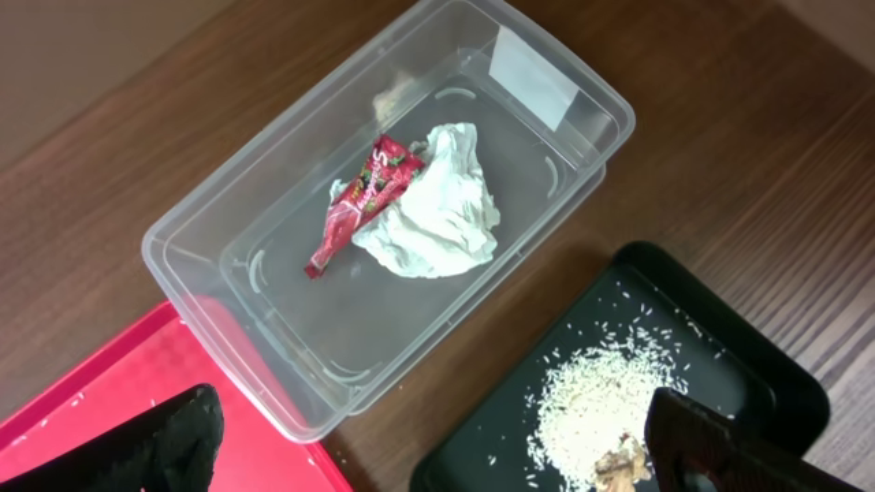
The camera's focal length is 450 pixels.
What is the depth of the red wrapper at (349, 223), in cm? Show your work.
Physical span ≈ 13.7 cm
Edges: (310, 277), (404, 148)
Span in the image = sqrt((404 - 310)^2 + (277 - 148)^2) = 160 px
Distance from the camera = focal length * physical span / span in the image = 450 * 13.7 / 160 = 38.5 cm
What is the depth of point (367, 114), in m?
0.398
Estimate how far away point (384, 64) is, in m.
0.358
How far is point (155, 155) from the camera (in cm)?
43.7
